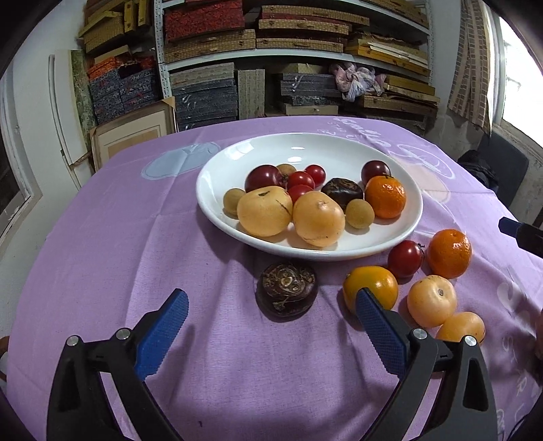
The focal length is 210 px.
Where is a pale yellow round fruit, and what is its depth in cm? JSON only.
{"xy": [264, 210], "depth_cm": 15.9}
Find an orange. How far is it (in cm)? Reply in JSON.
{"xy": [385, 192], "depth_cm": 17.9}
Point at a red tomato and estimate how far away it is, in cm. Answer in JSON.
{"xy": [298, 178], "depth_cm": 21.1}
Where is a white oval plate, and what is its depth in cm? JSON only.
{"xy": [342, 156], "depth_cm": 29.6}
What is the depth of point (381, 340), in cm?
7.6
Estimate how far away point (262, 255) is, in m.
0.18
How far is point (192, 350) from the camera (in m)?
0.12
